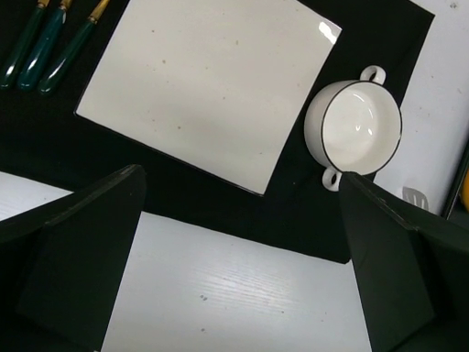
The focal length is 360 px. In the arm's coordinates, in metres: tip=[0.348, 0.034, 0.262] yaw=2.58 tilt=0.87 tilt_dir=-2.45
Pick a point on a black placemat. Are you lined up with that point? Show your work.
Black placemat: pixel (16, 123)
Spot straight below the gripper: (171, 135)
Offset right in the picture ≈ -0.141 m
Offset up in the picture ≈ 0.013 m
Picture right, in the arm's axes = (cos(yaw), sin(yaw)) = (cos(2.58), sin(2.58)) = (-0.846, 0.533)
Picture up, in the arm's axes = (-sin(yaw), cos(yaw)) = (-0.533, -0.846)
Move = offset right · picture right + offset up · picture up = -0.141 · (-0.846, 0.533) + 0.013 · (-0.533, -0.846) = (0.112, -0.086) m
New position = tip + move = (0.348, 0.034) + (0.112, -0.086) = (0.460, -0.052) m
Length of the move = √(0.112² + (-0.086)²) = 0.141 m
Lined up (within 0.02 m)? 0.141 ≥ 0.02, so no
